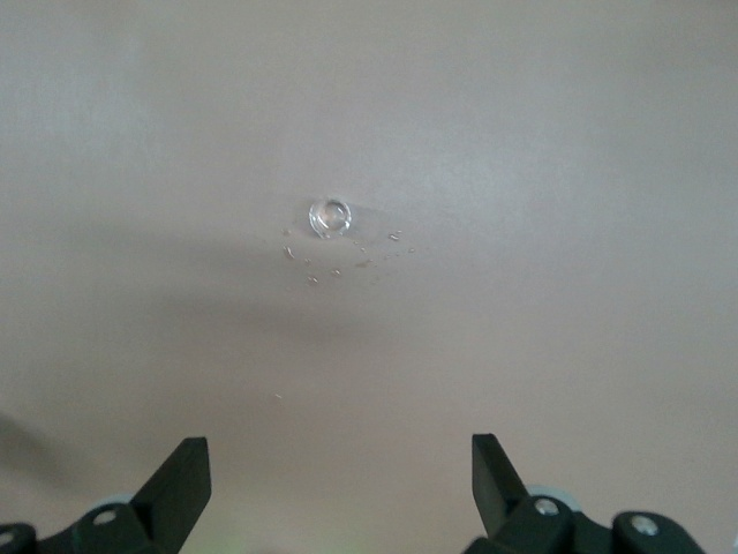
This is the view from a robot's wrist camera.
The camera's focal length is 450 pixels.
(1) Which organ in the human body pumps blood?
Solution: The heart
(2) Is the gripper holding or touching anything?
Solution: No, it doesn't appear to be holding or touching anything.
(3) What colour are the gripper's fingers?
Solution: Black
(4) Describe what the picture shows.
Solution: A small clear round object sits on a smooth, plain surface with what look like scattered drops of liquid near it, and two gripper fingers reach in from the bottom edge.
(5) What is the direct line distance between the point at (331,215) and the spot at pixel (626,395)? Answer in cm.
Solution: 50.0
